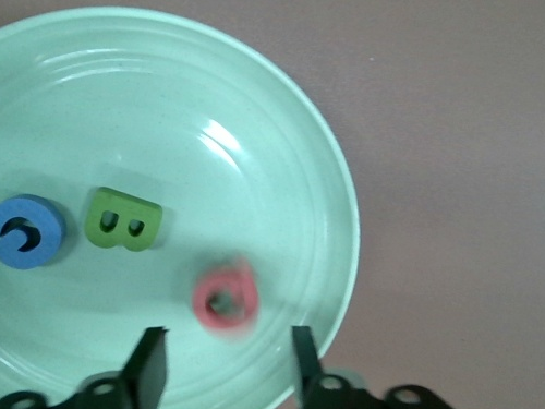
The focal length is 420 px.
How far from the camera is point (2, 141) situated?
167mm

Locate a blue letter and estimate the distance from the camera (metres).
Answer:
(21,231), 0.174 metres

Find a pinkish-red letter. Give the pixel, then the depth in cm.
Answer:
(225, 299), 20.4 cm

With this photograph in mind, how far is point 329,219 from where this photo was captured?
0.641ft

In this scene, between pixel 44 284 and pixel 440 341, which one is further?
pixel 440 341

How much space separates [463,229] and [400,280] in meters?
0.045

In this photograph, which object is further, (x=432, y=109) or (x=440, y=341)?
(x=440, y=341)

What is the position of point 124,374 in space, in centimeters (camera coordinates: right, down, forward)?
(-4.3, 5.0, 12.3)

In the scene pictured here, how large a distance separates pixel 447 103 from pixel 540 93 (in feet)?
0.178

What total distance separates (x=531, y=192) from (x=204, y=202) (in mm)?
181

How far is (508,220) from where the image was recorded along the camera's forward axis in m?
0.239

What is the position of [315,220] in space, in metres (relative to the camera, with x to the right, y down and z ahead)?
(0.020, 0.008, 0.198)

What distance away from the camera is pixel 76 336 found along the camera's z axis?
19.5 centimetres

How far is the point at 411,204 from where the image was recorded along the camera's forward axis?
8.78 inches

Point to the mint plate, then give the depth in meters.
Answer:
(324, 165), 0.188 meters

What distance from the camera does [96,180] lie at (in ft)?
0.593

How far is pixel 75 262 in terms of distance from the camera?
0.614 feet

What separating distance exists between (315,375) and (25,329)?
5.58 inches

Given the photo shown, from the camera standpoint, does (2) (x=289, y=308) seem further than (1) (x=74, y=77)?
Yes

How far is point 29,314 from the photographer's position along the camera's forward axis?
18.8 centimetres
